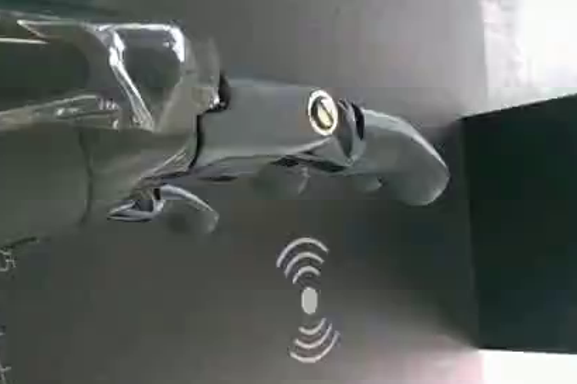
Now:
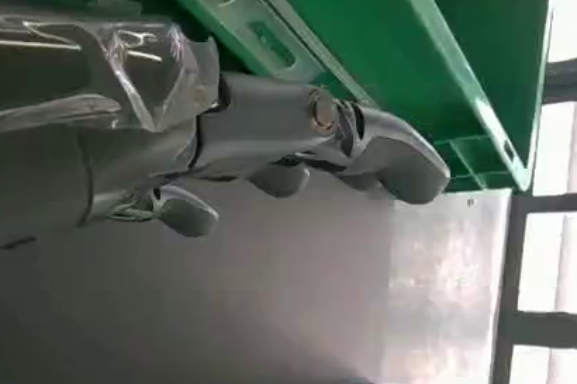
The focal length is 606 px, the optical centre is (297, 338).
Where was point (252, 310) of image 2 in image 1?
[347, 29]
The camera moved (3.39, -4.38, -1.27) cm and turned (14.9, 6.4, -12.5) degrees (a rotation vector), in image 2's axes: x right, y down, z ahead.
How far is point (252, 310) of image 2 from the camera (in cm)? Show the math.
Same point in image 1: (347, 29)
Lens distortion: small
Without the rotation = (347, 29) rotated by (-14.9, -6.4, 12.5) degrees = (321, 217)
Parallax in y = 217 - 310 = -93 px
Pixels from centre = 217 - 338 = -121 px
Depth = (focal length * move down - pixels from centre * move ahead) / parallax = (606 * (-4.38) - (-121) * (-1.27)) / (-93) = (-2654.28 - 153.67) / (-93) = -2807.95 / (-93) = 30.2 cm
